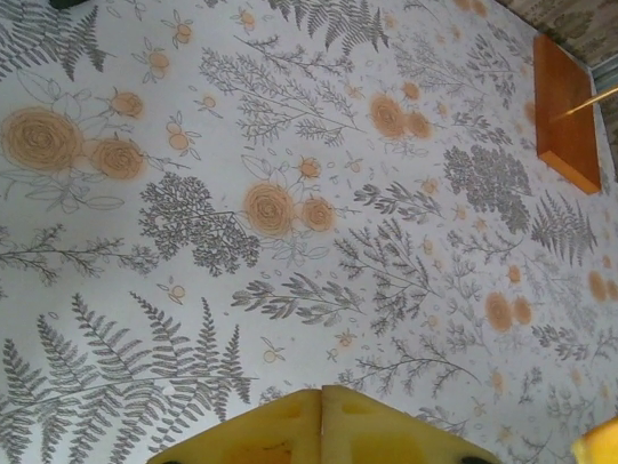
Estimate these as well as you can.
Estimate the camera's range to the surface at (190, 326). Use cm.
27.0
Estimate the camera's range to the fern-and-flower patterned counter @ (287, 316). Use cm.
30.8
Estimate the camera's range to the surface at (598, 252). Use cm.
58.6
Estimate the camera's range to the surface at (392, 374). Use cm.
34.2
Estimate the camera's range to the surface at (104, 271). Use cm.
25.4
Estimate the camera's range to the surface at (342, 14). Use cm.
43.7
